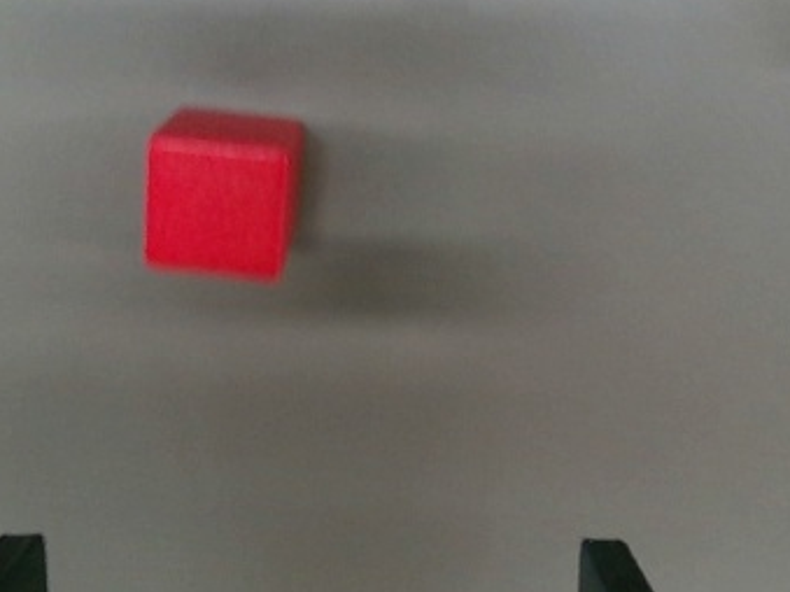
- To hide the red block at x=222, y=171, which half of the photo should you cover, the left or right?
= left
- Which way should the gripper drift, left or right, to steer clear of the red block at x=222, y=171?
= right
